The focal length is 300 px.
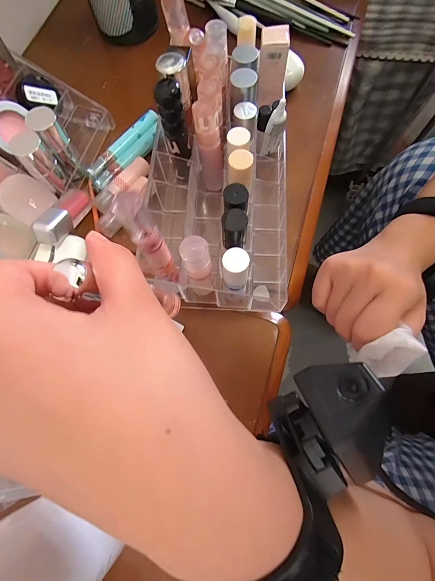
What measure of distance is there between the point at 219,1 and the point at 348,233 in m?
0.382

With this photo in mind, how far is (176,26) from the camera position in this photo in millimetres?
269

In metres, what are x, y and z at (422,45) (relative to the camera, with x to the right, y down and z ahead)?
(0.338, -0.405, 0.494)

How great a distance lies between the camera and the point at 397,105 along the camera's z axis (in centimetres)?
60.5

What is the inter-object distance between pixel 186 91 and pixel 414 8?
475mm

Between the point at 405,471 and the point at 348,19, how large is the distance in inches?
20.61

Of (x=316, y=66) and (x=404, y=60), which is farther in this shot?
(x=404, y=60)

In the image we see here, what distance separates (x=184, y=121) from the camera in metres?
0.229

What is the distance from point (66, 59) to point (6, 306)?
47.0 cm

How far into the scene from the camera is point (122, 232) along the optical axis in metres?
0.303

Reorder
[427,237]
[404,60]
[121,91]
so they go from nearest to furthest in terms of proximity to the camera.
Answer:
[427,237] < [121,91] < [404,60]

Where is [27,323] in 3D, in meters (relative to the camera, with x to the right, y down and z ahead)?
(-0.053, 0.009, 0.084)

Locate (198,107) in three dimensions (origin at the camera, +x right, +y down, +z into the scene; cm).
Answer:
(-1.5, -14.0, 22.9)

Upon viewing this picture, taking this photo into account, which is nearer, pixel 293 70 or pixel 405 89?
pixel 293 70

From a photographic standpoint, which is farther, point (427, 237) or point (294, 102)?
point (294, 102)

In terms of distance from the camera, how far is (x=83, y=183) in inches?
12.89

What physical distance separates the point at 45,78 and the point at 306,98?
0.285 m

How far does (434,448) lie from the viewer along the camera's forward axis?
0.344m

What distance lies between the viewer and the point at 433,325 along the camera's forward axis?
41.9 centimetres

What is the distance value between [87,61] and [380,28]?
45.8cm

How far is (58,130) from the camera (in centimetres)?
27.3

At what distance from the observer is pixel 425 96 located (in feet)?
1.869

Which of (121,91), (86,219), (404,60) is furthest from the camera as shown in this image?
(404,60)
